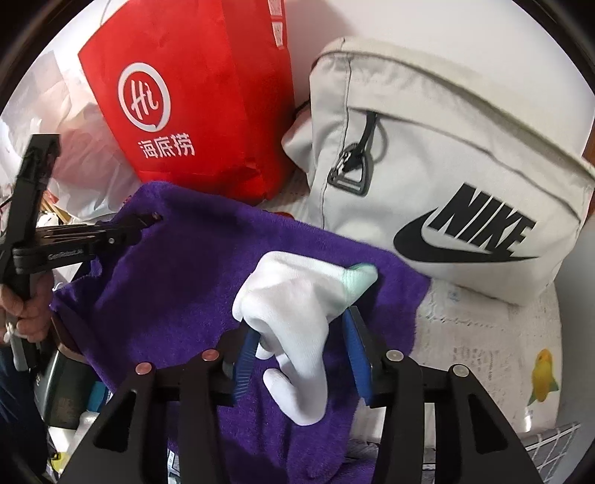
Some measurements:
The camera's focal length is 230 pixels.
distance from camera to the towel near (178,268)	8.5 in
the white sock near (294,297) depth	4.6 in
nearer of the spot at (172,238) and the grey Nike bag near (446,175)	the grey Nike bag near (446,175)
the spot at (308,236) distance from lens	7.5 in
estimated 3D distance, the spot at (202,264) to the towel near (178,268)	1.1 in
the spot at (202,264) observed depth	8.5 in
